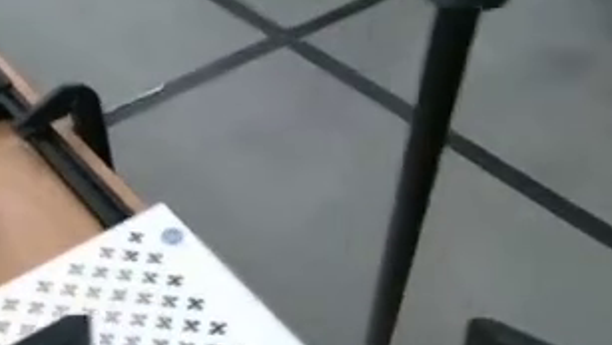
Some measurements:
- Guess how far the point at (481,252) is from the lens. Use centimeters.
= 165.0
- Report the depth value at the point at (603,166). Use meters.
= 1.914
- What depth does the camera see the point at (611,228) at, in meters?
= 1.735
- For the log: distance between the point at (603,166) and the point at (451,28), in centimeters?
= 198.8
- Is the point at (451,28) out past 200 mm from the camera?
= no
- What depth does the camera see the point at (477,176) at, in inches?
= 73.0
